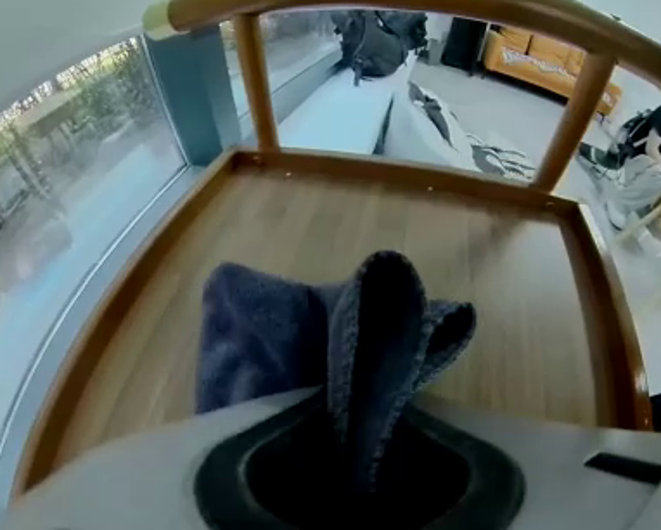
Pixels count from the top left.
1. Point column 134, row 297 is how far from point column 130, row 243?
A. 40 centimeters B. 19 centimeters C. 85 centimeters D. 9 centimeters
A. 40 centimeters
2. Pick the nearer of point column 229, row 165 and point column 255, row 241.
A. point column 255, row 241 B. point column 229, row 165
A. point column 255, row 241
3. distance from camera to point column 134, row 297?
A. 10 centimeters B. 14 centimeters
B. 14 centimeters
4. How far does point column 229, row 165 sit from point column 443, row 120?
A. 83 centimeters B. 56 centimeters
A. 83 centimeters
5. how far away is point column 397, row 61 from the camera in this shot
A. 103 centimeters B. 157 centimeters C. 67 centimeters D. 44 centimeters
A. 103 centimeters
